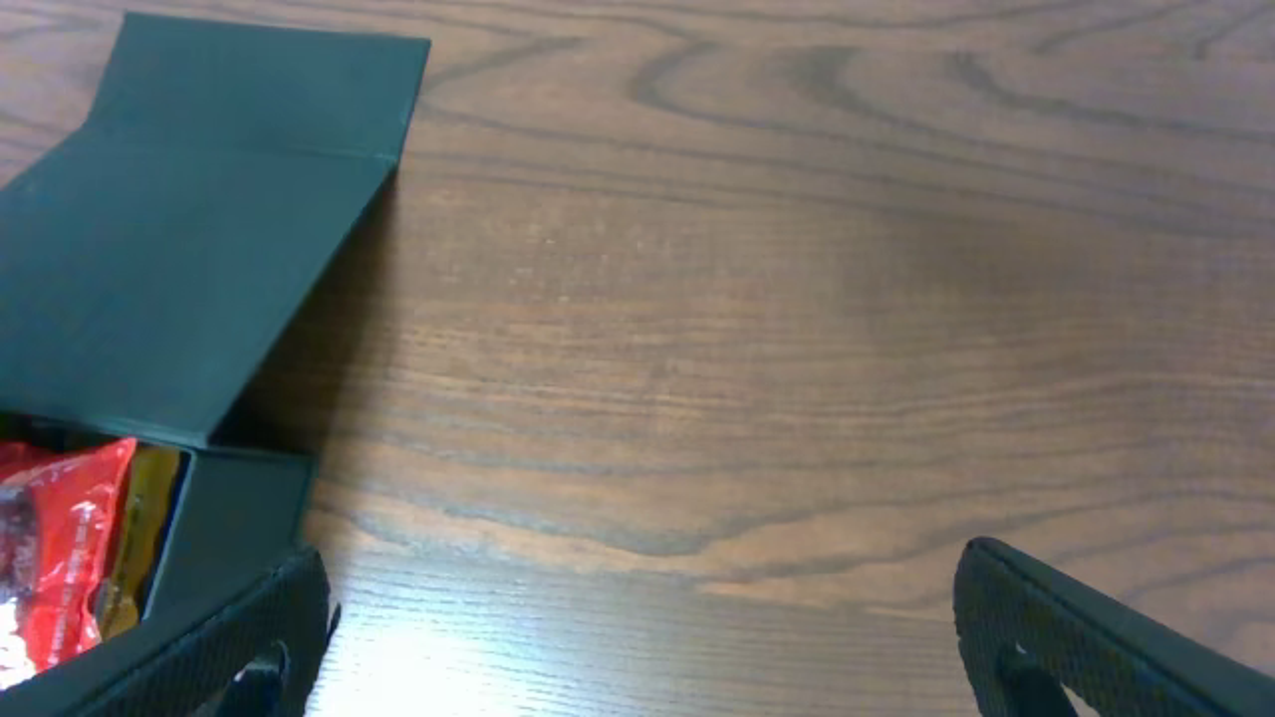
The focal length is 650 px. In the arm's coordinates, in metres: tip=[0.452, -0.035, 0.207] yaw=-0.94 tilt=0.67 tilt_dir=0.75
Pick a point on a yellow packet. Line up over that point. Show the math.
Yellow packet: pixel (156, 461)
Going straight down, the gripper lands at: (675, 538)
Gap right in the picture ~ -0.224 m
Gap up in the picture ~ 0.031 m
Picture right, in the arm's axes = (cos(yaw), sin(yaw)) = (cos(-0.94), sin(-0.94)) = (0.590, -0.808)
Picture up, in the arm's axes = (-sin(yaw), cos(yaw)) = (0.808, 0.590)
Move = gap right * picture right + gap up * picture up = -0.224 * (0.590, -0.808) + 0.031 * (0.808, 0.590) = (-0.107, 0.199) m
Goal = tip + move = (0.452, -0.035) + (-0.107, 0.199) = (0.345, 0.164) m
Length of the move = sqrt((-0.107)**2 + 0.199**2) = 0.226 m
Already lined up (within 0.02 m)? 0.226 >= 0.02, so no
